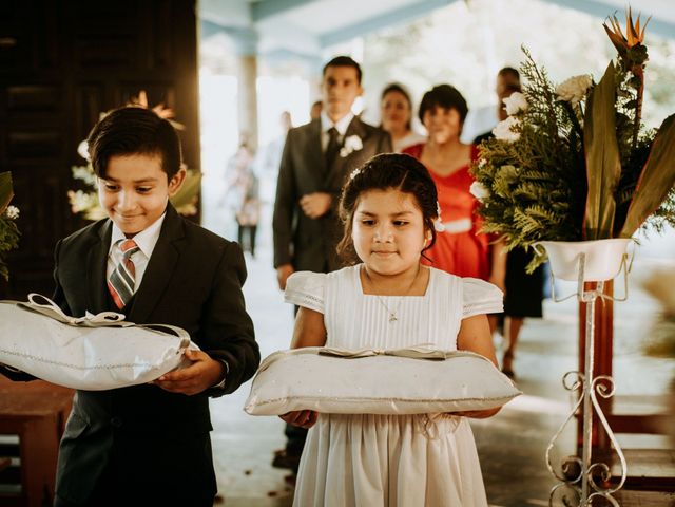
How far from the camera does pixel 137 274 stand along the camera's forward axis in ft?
5.60

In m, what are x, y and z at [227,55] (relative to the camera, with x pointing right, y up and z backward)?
(-2.25, 4.04, -17.09)

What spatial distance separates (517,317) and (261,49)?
31.0 feet

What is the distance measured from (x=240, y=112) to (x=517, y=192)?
1081cm

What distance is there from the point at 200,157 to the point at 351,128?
5.03ft

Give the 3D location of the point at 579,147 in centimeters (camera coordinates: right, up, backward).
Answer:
(57, 25, -196)

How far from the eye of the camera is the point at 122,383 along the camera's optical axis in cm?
147

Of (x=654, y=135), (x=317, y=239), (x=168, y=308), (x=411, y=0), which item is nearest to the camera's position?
(x=168, y=308)

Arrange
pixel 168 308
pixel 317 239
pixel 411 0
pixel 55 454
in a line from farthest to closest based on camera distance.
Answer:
pixel 411 0 > pixel 317 239 > pixel 55 454 > pixel 168 308

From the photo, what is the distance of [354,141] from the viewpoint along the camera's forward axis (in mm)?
3535

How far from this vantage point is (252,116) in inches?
491

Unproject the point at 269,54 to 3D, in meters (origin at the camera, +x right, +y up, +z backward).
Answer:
(-1.20, 3.52, -14.79)

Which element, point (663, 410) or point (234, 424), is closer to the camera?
point (663, 410)

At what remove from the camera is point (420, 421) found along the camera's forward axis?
1.69 metres

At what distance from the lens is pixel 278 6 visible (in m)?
11.6

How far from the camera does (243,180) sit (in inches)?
423

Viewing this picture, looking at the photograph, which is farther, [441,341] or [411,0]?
[411,0]

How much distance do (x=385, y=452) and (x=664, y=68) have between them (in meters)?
15.1

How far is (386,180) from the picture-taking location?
71.7 inches

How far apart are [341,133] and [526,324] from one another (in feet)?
12.4

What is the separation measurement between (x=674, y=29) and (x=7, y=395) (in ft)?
35.2

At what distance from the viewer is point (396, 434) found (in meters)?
1.71

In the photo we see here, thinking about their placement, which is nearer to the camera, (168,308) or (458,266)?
(168,308)
